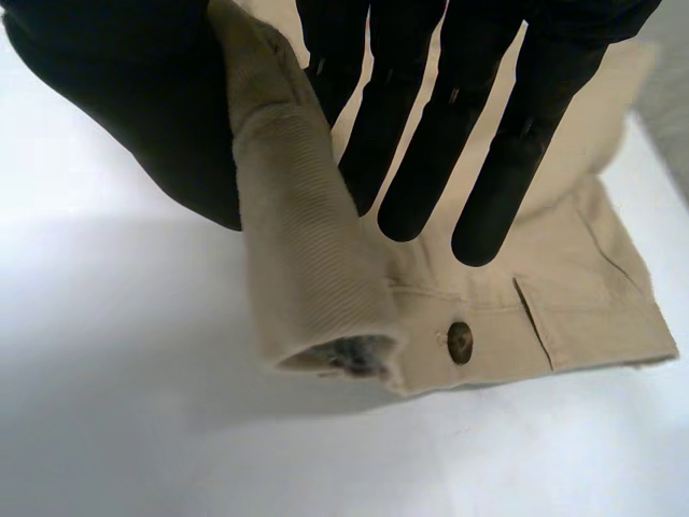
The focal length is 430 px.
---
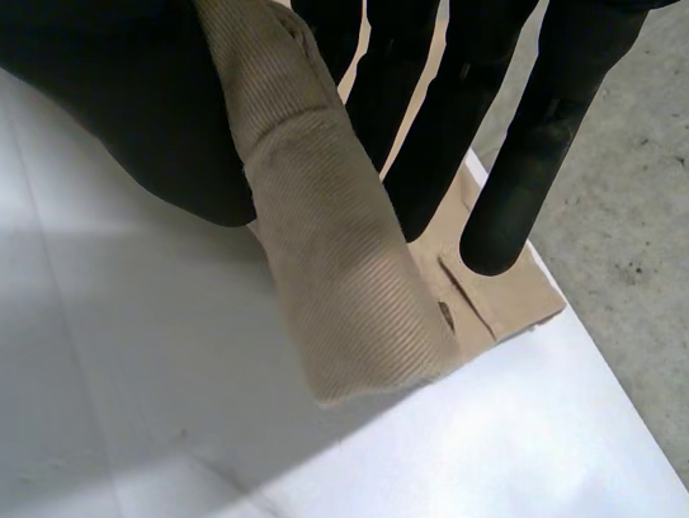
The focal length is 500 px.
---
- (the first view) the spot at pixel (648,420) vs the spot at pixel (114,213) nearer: The spot at pixel (114,213)
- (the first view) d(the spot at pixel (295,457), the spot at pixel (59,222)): 124 mm
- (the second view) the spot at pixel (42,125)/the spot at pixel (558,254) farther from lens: The spot at pixel (558,254)
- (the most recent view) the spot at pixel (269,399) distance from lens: 166 mm
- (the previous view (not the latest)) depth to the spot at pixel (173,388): 150 mm
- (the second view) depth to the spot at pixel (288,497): 151 mm
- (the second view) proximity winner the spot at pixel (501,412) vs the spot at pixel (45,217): The spot at pixel (45,217)
